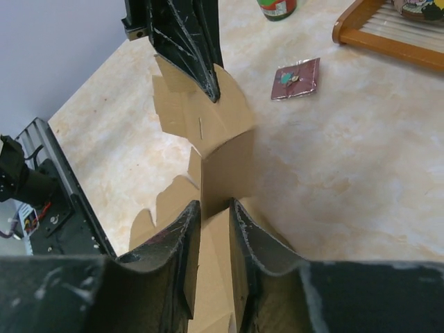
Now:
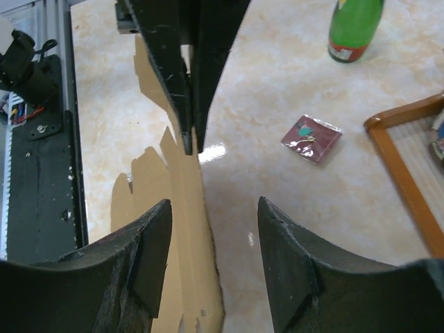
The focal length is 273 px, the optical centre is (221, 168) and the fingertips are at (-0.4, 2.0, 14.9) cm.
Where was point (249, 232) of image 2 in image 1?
[290, 186]
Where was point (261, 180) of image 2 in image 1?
[273, 138]
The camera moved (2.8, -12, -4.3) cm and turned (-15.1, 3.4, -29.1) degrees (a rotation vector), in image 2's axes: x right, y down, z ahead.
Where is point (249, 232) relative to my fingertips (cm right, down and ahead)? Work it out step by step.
Same point in image 1: (290, 186)
Lens distortion: small
Corrected for the turn = (290, 186) rotated by (15.1, -3.4, 29.1) degrees = (274, 144)
Disparity in y = 144 − 232 = -88 px
Pixels from centre = 144 − 168 = -24 px
Depth = (focal length × move down − pixels from centre × move ahead) / disparity = (273 × (-12) − (-24) × (-4.3)) / (-88) = (-3276 − 103.2) / (-88) = -3379.2 / (-88) = 38.4 cm
Right of the camera = (x − centre x) × depth / focal length = (249 − 221) × 38.4 / 273 = 3.9 cm
Down from the camera = (y − centre y) × depth / focal length = (232 − 168) × 38.4 / 273 = 9.0 cm
Offset = (right, down, depth) − fingertips = (3.9, 9.0, 38.4) − (-0.4, 2.0, 14.9) = (4.3, 7.0, 23.5) cm
Would closing now pinch that exact spot? no
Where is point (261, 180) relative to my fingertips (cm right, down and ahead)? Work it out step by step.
Same point in image 1: (273, 138)
Lens distortion: small
Corrected for the turn = (273, 138) rotated by (15.1, -3.4, 29.1) degrees = (286, 92)
Disparity in y = 92 − 180 = -88 px
Pixels from centre = 92 − 168 = -76 px
Depth = (focal length × move down − pixels from centre × move ahead) / disparity = (273 × (-12) − (-76) × (-4.3)) / (-88) = (-3276 − 326.8) / (-88) = -3602.8 / (-88) = 40.9 cm
Right of the camera = (x − centre x) × depth / focal length = (261 − 221) × 40.9 / 273 = 6.0 cm
Down from the camera = (y − centre y) × depth / focal length = (180 − 168) × 40.9 / 273 = 1.8 cm
Offset = (right, down, depth) − fingertips = (6.0, 1.8, 40.9) − (-0.4, 2.0, 14.9) = (6.4, -0.2, 26.0) cm
Would closing now pinch that exact spot? no
